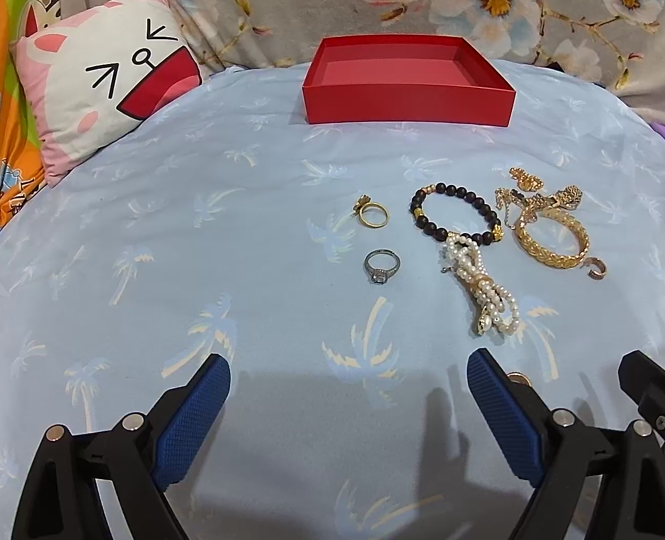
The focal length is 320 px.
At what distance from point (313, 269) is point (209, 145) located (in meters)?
0.24

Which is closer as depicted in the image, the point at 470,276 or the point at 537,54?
the point at 470,276

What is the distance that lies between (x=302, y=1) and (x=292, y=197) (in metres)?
0.48

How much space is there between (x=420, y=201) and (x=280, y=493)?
19.6cm

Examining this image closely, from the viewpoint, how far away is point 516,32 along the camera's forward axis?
40.3cm

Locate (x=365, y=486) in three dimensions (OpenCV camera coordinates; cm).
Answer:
(1.2, 8.6, 10.5)

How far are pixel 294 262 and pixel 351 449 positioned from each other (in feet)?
0.36

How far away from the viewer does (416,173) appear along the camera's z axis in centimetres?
24.5

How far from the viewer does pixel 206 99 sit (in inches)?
17.69

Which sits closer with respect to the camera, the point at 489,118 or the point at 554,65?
the point at 489,118

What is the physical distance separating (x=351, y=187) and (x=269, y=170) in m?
0.08

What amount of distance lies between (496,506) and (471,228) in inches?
6.55

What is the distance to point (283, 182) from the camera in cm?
25.0

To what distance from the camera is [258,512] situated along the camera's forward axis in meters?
0.10

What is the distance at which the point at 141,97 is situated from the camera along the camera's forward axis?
1.346ft

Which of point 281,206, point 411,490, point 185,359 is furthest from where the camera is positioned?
point 281,206

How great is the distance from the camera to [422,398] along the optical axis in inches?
5.01

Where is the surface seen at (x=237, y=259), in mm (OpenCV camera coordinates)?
(-60, -7, 196)

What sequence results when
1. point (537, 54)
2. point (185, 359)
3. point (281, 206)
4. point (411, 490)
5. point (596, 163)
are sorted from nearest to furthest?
1. point (411, 490)
2. point (185, 359)
3. point (281, 206)
4. point (596, 163)
5. point (537, 54)

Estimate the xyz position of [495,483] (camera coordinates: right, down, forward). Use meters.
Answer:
(0.066, 0.089, 0.096)

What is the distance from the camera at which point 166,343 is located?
0.16 metres

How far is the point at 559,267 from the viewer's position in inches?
6.51

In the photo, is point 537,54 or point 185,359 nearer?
point 185,359
